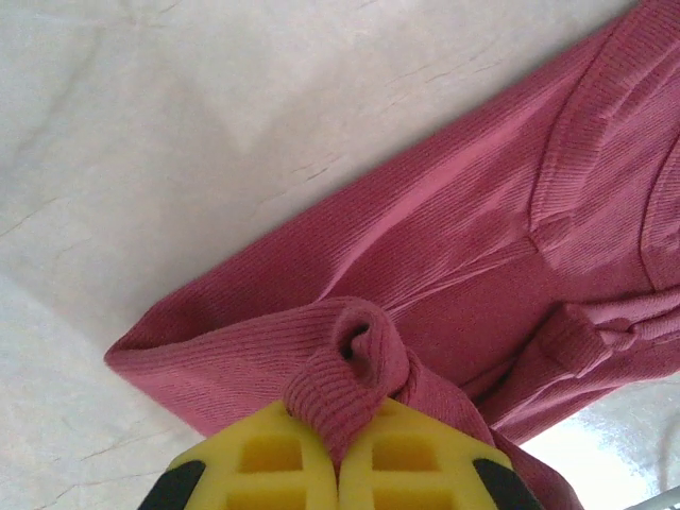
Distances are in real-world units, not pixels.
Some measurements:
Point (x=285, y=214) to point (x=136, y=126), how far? 2.2 inches
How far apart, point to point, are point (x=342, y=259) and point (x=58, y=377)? 4.7 inches
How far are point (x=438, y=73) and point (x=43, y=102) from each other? 5.0 inches
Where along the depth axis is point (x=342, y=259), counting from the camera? 6.1 inches
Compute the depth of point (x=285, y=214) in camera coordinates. 6.1 inches
